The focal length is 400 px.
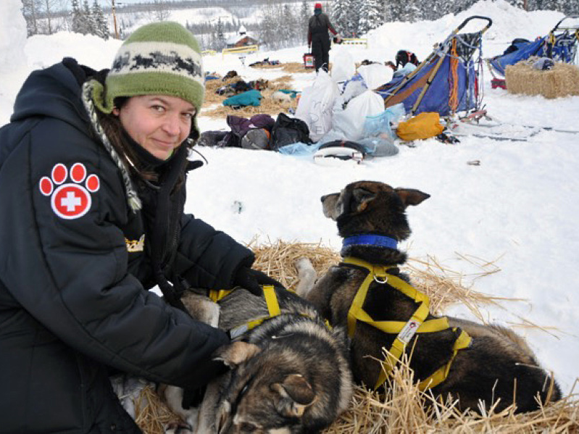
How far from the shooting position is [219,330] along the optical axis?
2.28 meters

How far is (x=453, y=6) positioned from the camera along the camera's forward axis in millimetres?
53166

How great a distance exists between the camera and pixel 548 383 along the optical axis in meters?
2.16

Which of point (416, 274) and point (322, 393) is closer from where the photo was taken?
point (322, 393)

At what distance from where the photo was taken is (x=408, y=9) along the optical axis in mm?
53386

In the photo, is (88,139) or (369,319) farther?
(369,319)

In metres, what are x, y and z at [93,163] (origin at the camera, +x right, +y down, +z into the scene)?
(-0.82, -0.22, 1.69)

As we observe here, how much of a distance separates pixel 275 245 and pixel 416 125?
5.50 metres

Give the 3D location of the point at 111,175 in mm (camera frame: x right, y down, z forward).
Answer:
(-778, -181, 1768)

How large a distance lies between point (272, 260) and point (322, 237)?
0.98 m

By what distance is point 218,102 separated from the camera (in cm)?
1455

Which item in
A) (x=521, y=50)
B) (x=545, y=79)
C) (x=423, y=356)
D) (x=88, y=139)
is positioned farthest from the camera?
(x=521, y=50)

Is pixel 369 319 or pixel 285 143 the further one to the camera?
pixel 285 143

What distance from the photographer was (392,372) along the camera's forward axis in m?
2.16

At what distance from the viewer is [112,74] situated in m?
1.84

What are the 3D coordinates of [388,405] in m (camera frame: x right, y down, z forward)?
(0.52, 0.99, 2.09)

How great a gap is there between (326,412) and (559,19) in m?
45.1

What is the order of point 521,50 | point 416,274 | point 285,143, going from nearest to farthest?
point 416,274 → point 285,143 → point 521,50

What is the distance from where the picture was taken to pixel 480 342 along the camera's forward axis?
7.54ft

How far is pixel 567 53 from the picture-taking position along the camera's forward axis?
14044 mm

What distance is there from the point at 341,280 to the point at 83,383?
66.0 inches

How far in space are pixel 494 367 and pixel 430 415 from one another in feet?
1.41

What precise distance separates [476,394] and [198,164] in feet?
6.64
